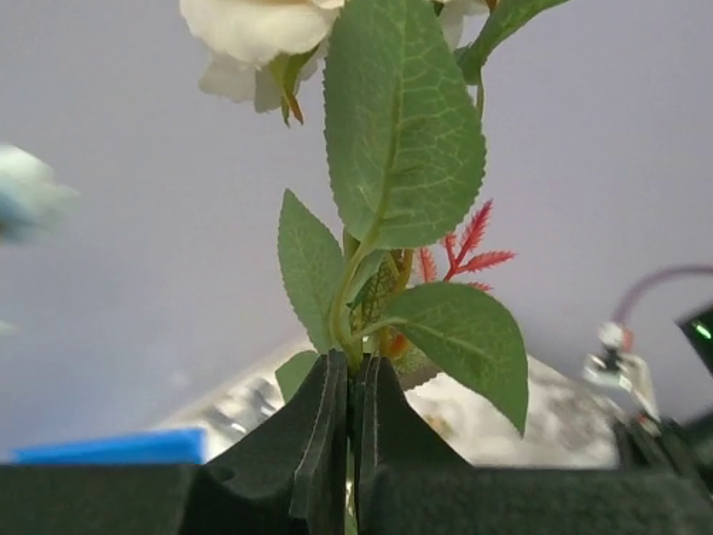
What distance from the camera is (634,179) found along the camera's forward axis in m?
0.639

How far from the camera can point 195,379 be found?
66.2cm

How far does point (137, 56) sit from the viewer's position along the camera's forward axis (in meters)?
0.439

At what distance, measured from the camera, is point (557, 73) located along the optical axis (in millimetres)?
655

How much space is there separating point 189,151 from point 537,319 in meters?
0.528

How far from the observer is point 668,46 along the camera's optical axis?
0.570 meters

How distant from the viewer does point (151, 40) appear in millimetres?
442

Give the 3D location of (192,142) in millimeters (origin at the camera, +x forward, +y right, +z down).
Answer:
(513, -146, -111)

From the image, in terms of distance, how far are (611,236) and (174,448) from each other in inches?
21.65

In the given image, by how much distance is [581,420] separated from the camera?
67.4 cm

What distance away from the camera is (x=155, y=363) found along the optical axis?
603 mm

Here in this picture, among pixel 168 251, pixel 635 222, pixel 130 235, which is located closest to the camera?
pixel 130 235

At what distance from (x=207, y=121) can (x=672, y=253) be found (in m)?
0.533

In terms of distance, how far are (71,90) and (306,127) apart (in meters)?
0.249

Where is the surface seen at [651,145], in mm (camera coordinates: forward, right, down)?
(614, 329, -136)

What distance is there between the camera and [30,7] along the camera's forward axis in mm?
373

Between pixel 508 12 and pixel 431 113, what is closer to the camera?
pixel 431 113

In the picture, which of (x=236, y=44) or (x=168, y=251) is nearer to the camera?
(x=236, y=44)

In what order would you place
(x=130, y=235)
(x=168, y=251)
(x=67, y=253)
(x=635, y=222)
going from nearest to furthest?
1. (x=67, y=253)
2. (x=130, y=235)
3. (x=168, y=251)
4. (x=635, y=222)

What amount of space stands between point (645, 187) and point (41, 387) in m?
0.663

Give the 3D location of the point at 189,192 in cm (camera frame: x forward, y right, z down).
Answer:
(53.6, -15.6, -7.0)

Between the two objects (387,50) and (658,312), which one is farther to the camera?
(658,312)

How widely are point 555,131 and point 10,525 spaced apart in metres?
0.726
